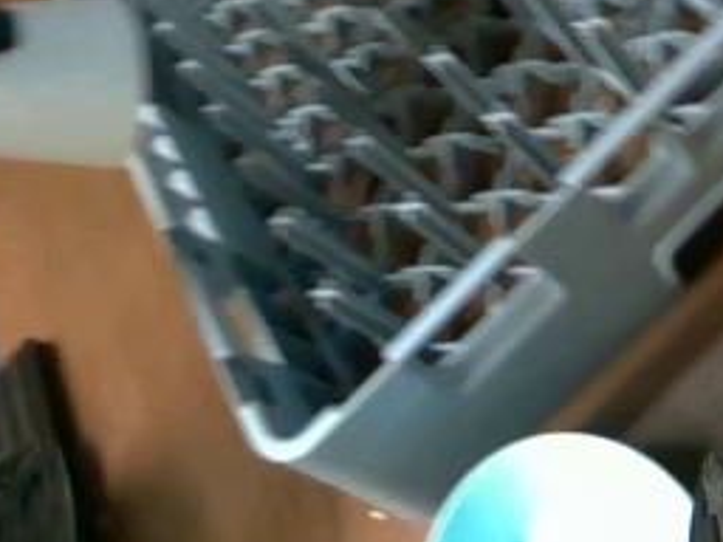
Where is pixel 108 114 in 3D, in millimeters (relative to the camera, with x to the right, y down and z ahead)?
(-104, -65, 373)

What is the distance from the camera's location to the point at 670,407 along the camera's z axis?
0.381 m

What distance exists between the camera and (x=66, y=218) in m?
0.736

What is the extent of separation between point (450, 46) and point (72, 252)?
351 mm

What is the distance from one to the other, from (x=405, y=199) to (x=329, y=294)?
128 millimetres

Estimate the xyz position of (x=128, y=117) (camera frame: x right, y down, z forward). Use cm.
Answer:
(-9.6, -6.4, 37.6)

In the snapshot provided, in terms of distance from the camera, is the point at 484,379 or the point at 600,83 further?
the point at 600,83

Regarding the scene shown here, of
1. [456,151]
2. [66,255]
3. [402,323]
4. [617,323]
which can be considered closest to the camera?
[617,323]

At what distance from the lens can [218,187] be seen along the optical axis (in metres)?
0.567

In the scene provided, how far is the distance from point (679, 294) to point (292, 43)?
0.324 metres

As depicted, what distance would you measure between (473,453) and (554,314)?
0.077 metres

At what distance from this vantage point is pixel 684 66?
0.321m

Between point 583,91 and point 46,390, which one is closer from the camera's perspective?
point 583,91

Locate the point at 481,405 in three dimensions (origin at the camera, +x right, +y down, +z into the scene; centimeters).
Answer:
(5.0, 5.5, 39.0)

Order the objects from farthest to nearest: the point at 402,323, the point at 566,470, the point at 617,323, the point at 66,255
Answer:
the point at 66,255
the point at 402,323
the point at 617,323
the point at 566,470

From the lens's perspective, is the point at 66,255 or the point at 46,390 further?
the point at 66,255

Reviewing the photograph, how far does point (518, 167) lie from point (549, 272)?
0.116m

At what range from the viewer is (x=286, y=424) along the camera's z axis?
0.398 m

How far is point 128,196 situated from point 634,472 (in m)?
0.467

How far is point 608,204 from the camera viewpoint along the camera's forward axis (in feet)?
1.138

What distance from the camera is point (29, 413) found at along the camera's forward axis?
0.630 m

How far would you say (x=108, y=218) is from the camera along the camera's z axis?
698 millimetres

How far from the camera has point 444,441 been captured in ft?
1.295
